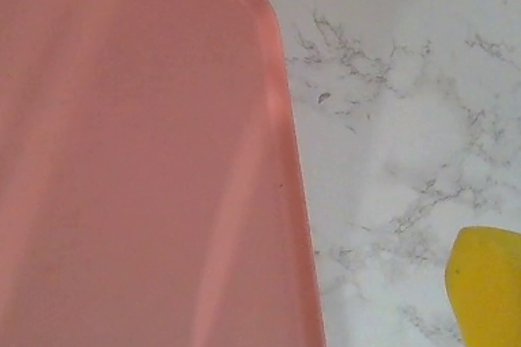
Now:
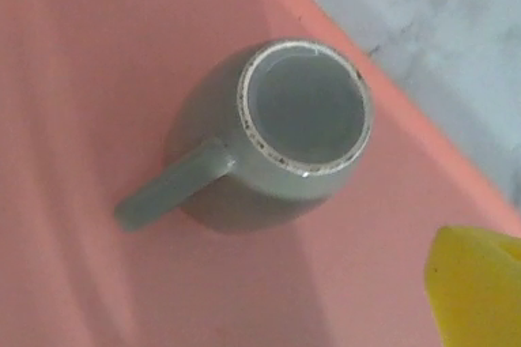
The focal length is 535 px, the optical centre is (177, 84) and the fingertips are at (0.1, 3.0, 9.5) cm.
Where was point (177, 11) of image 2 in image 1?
[199, 106]
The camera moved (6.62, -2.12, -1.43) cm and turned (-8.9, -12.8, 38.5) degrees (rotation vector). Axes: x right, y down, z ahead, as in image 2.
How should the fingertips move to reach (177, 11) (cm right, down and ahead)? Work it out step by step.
Match in image 1: (199, 106)
Lens distortion: small
Corrected for the turn = (199, 106) rotated by (8.9, 12.8, -38.5) degrees = (295, -32)
Disparity in x = 295 - 177 = 118 px
Pixels from centre = 295 - 177 = 118 px
Depth = (focal length * move right - pixels from centre * move ahead) / disparity = (535 * 6.62 - 118 * (-1.43)) / 118 = (3541.7 - (-168.74)) / 118 = 3710.44 / 118 = 31.4 cm
Right of the camera = (x - centre x) * depth / focal length = (177 - 177) * 31.4 / 535 = 0.0 cm
Down from the camera = (y - centre y) * depth / focal length = (11 - 84) * 31.4 / 535 = -4.3 cm
Offset = (right, down, depth) - fingertips = (0.0, -4.3, 31.4) - (0.1, 3.0, 9.5) = (-0.1, -7.3, 21.9) cm
Between the fingers? no
